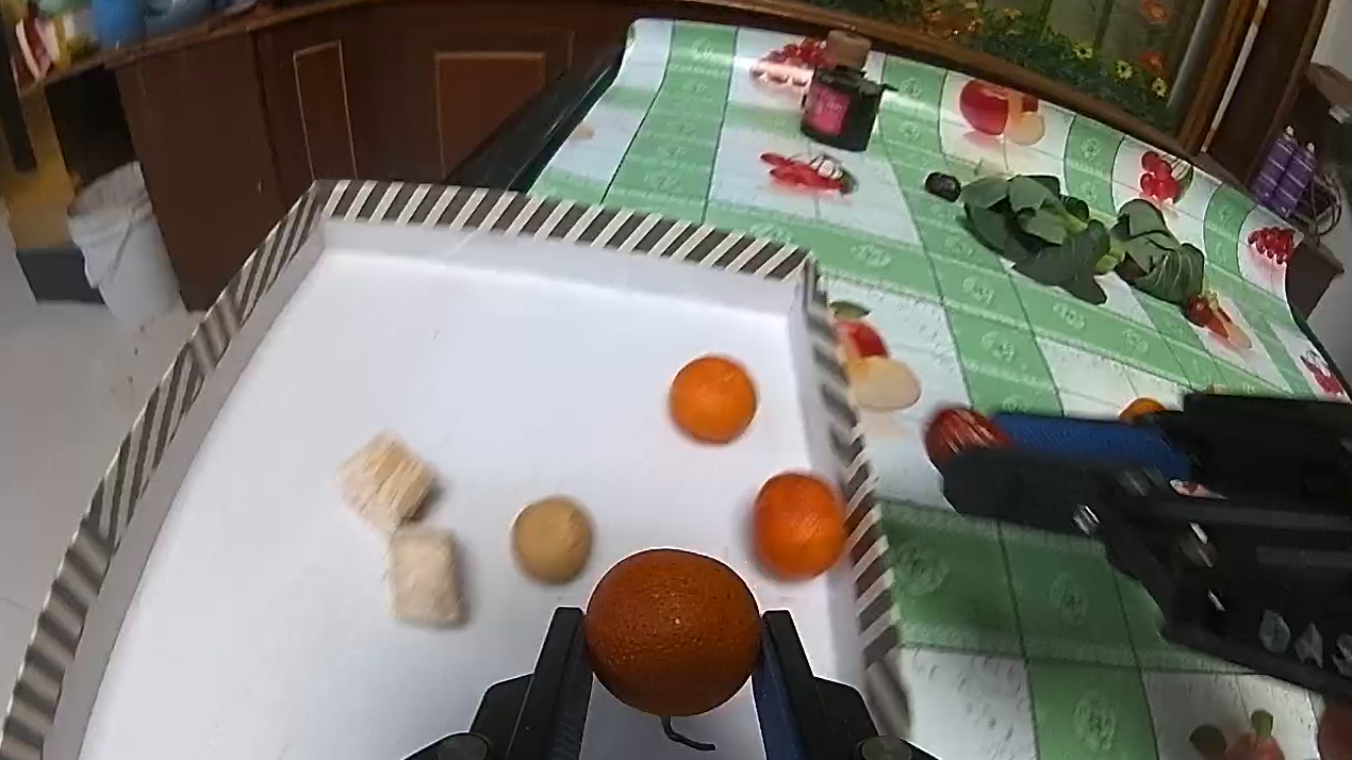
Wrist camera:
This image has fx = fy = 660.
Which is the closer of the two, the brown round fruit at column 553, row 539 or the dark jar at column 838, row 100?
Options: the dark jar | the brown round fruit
the brown round fruit

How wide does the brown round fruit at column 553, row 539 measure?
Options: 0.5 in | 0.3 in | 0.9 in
0.9 in

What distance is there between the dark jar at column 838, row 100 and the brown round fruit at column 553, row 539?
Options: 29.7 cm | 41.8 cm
41.8 cm

